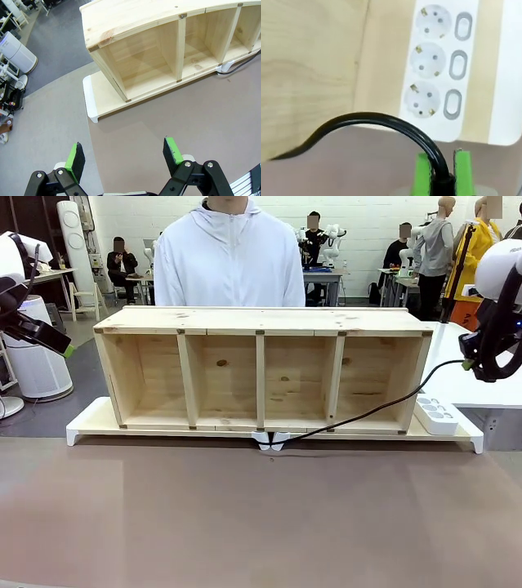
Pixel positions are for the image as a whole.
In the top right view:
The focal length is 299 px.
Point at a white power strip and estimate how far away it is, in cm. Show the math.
Pixel: (439, 59)
Opposite edges: (409, 53), (471, 62)
Apparent size = √((471 - 409)² + (62 - 53)²) = 63 px
Real size ≈ 6.6 cm
Depth = focal length × real size / apparent size = 299 × 6.6 / 63 = 31.3 cm
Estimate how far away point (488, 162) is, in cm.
40.0
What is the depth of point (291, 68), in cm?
19.2
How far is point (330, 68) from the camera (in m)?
0.269
